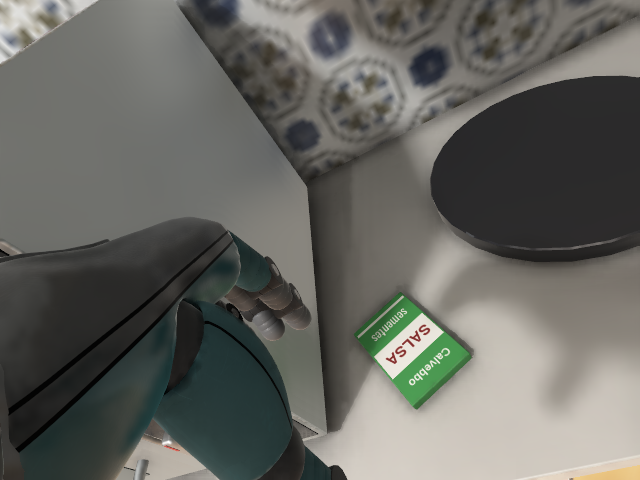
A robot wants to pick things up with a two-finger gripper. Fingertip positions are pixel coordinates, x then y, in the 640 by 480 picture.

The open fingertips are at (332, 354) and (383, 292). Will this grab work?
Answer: No

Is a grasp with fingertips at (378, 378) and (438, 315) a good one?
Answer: Yes

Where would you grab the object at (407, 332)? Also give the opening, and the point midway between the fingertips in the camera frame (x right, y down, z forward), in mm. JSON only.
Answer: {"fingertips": [[375, 376], [441, 315]], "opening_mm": 90, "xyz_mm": [89, 106, 375]}

